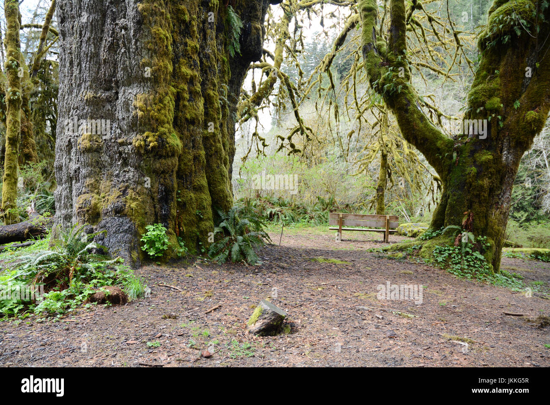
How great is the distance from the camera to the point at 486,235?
21.4 ft

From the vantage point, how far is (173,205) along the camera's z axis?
5184 mm

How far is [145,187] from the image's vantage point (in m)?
4.79

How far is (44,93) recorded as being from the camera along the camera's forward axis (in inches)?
484

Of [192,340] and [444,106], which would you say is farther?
[444,106]

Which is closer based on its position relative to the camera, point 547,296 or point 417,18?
point 547,296

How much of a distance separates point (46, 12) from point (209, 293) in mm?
12714

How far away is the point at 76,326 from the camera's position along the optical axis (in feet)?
10.00

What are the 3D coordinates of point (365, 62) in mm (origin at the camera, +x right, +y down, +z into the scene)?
(2447, -3800, 8367)

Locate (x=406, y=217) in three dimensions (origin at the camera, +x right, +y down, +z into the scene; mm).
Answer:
(6646, 760, 15625)

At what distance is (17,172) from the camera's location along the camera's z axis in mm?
9141

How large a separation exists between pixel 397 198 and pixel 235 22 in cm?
1279

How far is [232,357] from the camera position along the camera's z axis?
8.88 feet

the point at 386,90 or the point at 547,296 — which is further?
the point at 386,90

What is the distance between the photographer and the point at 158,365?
2.46 meters

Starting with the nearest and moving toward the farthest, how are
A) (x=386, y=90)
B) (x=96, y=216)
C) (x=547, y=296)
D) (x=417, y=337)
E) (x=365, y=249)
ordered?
(x=417, y=337)
(x=96, y=216)
(x=547, y=296)
(x=386, y=90)
(x=365, y=249)

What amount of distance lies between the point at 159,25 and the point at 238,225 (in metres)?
3.60

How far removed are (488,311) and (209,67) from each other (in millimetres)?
6230

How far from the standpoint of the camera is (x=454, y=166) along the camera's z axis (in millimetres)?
7000

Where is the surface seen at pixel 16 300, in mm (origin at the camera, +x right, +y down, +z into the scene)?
(-2762, 1045, 3297)

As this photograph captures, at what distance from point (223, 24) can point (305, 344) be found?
6428 mm

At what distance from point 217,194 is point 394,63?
5488 millimetres
